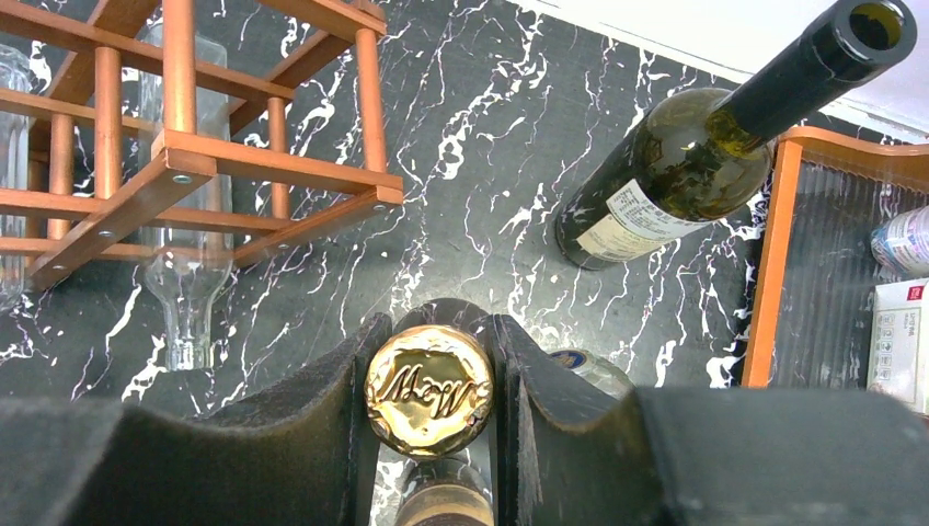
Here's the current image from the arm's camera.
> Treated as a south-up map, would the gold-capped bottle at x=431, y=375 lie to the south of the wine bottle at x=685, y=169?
No
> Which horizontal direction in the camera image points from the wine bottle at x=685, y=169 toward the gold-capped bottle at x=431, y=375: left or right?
Left
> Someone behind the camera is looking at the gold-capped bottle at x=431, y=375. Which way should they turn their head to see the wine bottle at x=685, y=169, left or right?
Right
